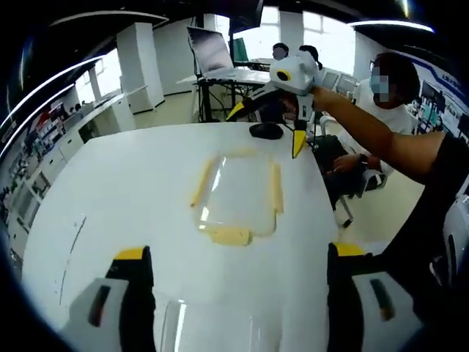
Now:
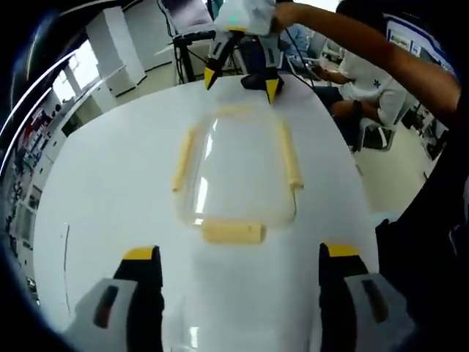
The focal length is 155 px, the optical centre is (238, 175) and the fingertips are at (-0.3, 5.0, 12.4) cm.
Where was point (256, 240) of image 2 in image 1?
[245, 243]
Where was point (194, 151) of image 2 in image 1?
[209, 179]
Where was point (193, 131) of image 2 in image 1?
[209, 164]
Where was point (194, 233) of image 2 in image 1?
[201, 235]
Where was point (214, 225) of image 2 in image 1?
[215, 230]
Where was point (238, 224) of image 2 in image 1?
[232, 231]
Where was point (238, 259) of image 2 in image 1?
[230, 254]
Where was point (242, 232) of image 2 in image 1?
[235, 236]
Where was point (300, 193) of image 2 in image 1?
[280, 215]
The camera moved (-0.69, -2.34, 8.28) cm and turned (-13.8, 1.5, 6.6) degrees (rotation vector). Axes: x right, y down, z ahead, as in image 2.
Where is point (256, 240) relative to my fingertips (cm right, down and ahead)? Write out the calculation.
Same point in image 1: (245, 243)
Lens distortion: small
With the camera's turn undone = (245, 243) rotated by (13.8, -1.5, -6.6) degrees = (246, 201)
Disparity in y = 201 - 240 = -39 px
Pixels from centre = 201 - 175 = 26 px
Depth = (focal length · move down - pixels from centre · move ahead) / disparity = (155 · (-2.34) - 26 · 8.28) / (-39) = (-362.7 - 215.28) / (-39) = -577.98 / (-39) = 14.8 cm
Right of the camera ≈ 1.9 cm
Down from the camera ≈ 6.7 cm
From the fingertips = (right, down, depth) - fingertips = (1.9, 6.7, 14.8) - (-0.3, 5.0, 12.4) = (2.2, 1.7, 2.4) cm
If I closed now, would that point be between the fingertips? no
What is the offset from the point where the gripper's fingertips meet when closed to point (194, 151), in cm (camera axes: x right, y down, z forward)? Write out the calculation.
Same point in image 1: (209, 179)
Lens distortion: small
With the camera's turn undone = (209, 179) rotated by (13.8, -1.5, -6.6) degrees = (203, 145)
Disparity in x = 203 - 194 = 9 px, too small to triangulate
Depth ≈ 23.1 cm
Right of the camera ≈ -6.8 cm
Down from the camera ≈ -3.7 cm
From the fingertips = (right, down, depth) - fingertips = (-6.8, -3.7, 23.1) - (-0.3, 5.0, 12.4) = (-6.5, -8.7, 10.7) cm
If I closed now, would that point be between the fingertips? no
